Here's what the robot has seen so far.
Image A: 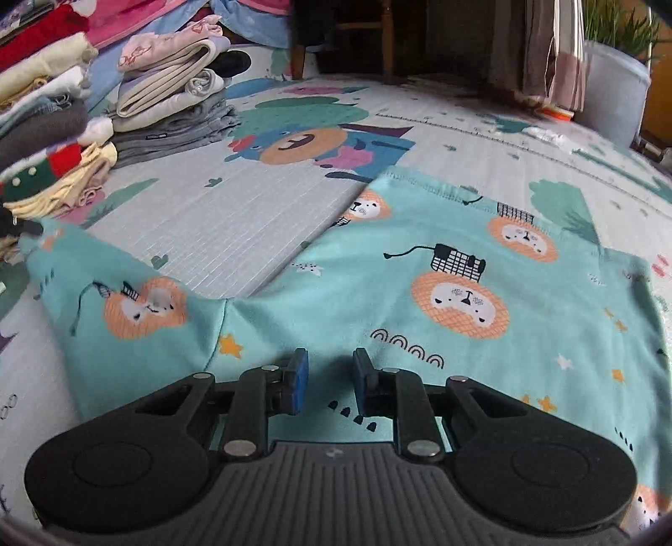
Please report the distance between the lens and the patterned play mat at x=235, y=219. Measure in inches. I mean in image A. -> 11.5 inches
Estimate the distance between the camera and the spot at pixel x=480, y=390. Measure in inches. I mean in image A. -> 3.1 inches
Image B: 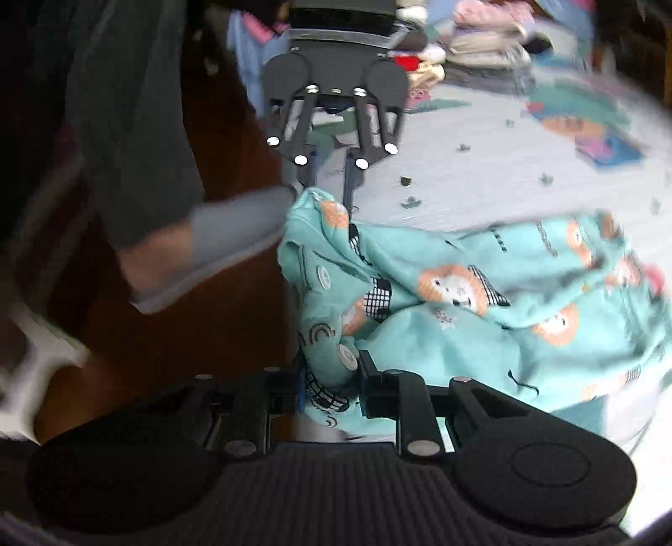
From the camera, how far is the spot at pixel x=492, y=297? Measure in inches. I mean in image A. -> 8.1 inches
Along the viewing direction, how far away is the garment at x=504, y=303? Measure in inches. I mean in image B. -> 8.5 inches
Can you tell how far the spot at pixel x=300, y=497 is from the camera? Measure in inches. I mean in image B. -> 1.8 inches
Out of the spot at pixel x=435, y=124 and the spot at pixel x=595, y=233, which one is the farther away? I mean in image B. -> The spot at pixel x=435, y=124
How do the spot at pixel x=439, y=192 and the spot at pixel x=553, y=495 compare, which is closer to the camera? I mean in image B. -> The spot at pixel x=553, y=495
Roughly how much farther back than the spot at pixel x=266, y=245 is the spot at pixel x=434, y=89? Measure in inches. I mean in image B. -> 9.0 inches
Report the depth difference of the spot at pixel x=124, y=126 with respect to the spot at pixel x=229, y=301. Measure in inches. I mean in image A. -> 7.4 inches
